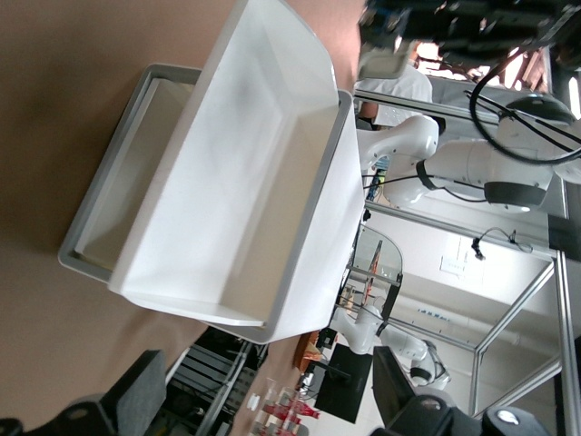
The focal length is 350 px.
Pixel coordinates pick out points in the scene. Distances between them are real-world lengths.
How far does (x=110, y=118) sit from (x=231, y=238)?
0.238m

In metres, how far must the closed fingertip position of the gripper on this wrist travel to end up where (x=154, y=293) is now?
0.135

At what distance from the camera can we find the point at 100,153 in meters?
0.442

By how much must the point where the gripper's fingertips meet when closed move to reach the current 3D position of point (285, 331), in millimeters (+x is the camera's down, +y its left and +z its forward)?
(54, -2, 211)

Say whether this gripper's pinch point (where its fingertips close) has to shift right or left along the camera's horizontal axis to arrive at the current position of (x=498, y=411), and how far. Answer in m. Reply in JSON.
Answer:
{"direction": "right", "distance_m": 0.068}

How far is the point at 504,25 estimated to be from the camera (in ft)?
1.020

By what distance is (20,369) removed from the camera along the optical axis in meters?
0.424

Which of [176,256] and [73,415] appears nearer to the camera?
[73,415]

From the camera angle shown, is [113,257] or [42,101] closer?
[42,101]

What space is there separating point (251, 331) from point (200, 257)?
0.289 ft

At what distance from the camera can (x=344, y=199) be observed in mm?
491

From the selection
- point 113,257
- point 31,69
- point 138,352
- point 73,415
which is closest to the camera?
point 73,415

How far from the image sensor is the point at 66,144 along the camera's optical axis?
39.8 cm

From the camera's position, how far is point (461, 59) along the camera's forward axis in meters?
0.344

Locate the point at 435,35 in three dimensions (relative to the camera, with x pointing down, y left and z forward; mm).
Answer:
(-182, -139, 342)

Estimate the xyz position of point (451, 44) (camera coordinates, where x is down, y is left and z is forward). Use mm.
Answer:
(-173, -154, 338)

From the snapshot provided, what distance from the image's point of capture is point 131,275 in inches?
9.03

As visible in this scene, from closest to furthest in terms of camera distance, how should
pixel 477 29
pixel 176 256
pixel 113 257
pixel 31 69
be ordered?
pixel 176 256 → pixel 477 29 → pixel 31 69 → pixel 113 257

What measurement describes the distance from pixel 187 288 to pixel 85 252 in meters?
0.213

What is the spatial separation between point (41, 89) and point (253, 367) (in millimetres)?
1365

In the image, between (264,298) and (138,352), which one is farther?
(138,352)

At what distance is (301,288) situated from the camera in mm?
394

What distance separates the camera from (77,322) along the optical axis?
483 mm

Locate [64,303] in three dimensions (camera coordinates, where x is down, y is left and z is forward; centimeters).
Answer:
(10.7, 29.9, 45.5)

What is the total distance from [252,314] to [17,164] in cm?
28.5

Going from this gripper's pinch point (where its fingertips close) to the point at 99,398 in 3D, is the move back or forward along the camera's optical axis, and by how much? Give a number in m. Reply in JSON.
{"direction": "back", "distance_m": 0.050}

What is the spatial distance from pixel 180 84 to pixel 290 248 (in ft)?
0.896
